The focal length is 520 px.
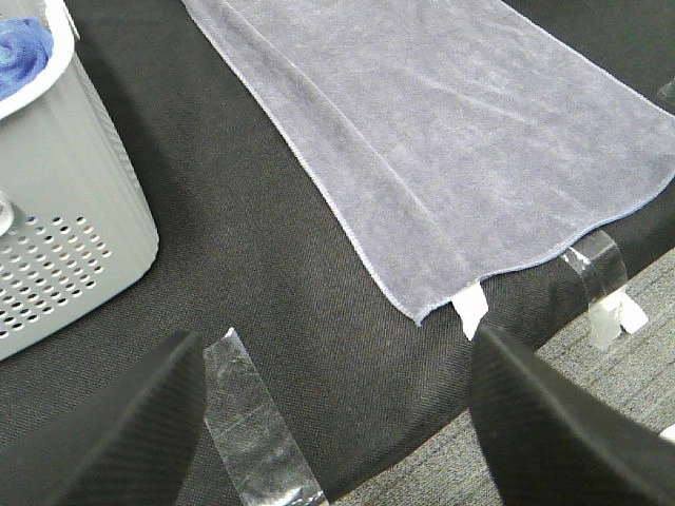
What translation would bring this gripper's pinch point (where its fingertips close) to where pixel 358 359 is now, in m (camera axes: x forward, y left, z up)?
(0.237, -0.016, -0.058)

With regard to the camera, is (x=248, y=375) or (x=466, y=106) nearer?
(x=248, y=375)

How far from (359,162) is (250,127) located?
0.111 meters

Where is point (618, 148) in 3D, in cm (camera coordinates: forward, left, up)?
(45.4, -24.5, 7.1)

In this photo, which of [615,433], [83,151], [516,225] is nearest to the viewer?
[615,433]

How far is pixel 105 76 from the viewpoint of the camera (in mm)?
533

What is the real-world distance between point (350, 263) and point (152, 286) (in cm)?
15.2

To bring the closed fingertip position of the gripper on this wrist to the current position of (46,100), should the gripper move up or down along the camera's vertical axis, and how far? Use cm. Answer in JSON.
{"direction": "up", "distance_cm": 9.4}

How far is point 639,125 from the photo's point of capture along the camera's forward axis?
1.533 feet

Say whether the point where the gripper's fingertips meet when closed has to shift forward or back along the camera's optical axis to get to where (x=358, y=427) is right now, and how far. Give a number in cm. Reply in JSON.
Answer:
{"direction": "forward", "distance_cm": 21.3}

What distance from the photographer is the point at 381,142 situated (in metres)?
0.468

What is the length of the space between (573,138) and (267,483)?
1.222 feet

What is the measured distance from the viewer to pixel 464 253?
1.306ft

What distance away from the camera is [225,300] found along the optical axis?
38.7cm

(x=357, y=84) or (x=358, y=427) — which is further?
(x=357, y=84)

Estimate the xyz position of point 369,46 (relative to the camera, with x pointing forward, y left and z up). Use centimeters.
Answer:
(54.4, -3.6, 19.1)

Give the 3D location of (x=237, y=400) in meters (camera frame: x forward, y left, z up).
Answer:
(0.346, 0.065, -0.113)

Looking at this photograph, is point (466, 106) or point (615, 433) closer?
point (615, 433)

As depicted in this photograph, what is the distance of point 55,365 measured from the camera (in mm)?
365

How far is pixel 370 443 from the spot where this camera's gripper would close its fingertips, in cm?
23.3

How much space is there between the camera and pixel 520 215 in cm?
41.7

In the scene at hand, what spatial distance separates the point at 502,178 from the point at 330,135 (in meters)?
0.156

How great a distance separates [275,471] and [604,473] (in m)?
0.288

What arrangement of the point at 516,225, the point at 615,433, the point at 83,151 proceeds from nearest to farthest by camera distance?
the point at 615,433, the point at 83,151, the point at 516,225

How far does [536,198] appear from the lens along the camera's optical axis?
0.426 m

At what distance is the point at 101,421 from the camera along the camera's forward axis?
0.079m

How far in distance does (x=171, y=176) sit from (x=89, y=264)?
0.133m
